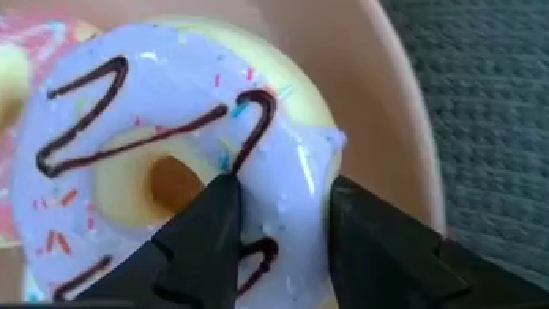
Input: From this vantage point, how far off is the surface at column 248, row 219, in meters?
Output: 0.103
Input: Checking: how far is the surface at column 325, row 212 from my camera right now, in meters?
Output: 0.101
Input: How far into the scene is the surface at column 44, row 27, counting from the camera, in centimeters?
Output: 14.6
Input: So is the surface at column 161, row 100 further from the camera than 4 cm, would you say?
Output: Yes.
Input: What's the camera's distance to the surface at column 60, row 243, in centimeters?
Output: 11.8
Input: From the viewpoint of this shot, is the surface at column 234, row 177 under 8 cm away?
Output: No.
